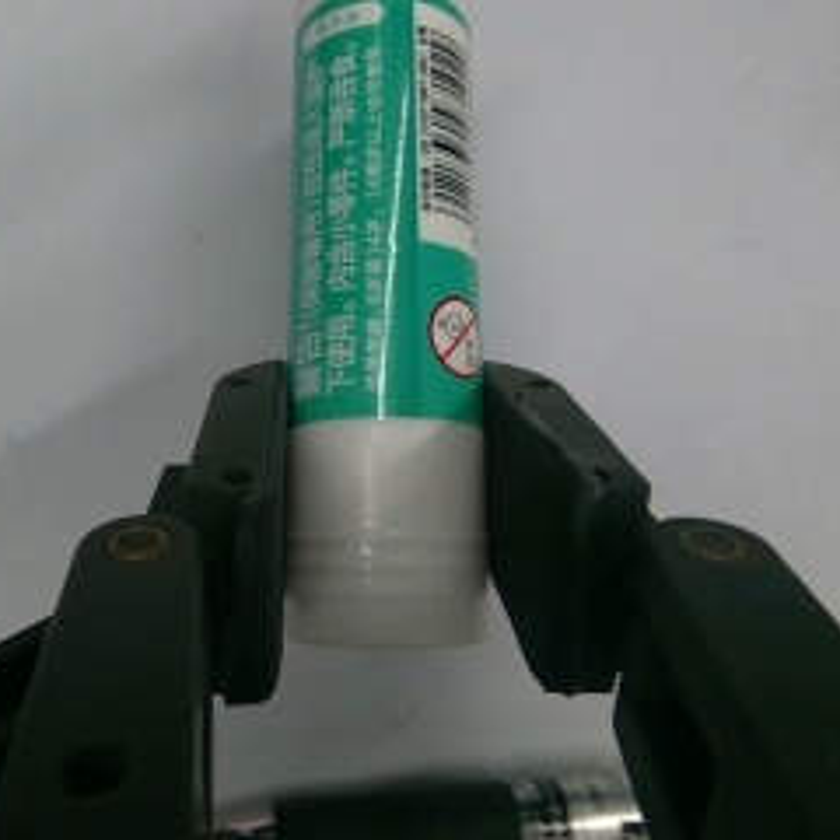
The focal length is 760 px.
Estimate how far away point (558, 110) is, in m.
0.145
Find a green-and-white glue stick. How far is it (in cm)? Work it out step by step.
Position in the image: (386, 334)
Edges: (292, 323), (477, 323)
Apparent size = 477 - 292 = 185 px
Physical size ≈ 2.4 cm
Distance = focal length × physical size / apparent size = 760 × 2.4 / 185 = 9.9 cm
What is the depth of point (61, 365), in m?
0.127
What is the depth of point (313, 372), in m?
0.095
